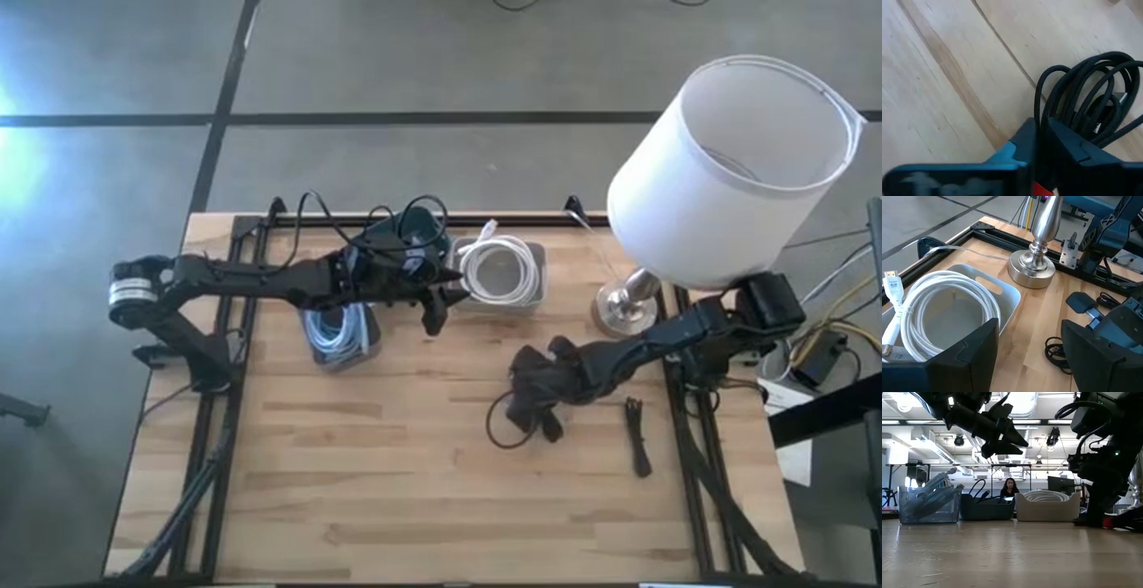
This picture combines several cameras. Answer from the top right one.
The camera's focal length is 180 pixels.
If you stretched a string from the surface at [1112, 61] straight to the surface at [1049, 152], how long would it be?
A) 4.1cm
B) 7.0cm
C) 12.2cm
B) 7.0cm
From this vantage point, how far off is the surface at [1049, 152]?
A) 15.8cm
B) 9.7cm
B) 9.7cm
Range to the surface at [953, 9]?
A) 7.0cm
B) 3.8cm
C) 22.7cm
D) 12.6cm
D) 12.6cm
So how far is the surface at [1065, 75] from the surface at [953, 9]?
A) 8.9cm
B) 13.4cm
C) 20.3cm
A) 8.9cm
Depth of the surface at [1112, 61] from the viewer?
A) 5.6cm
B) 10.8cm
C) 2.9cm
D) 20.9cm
B) 10.8cm
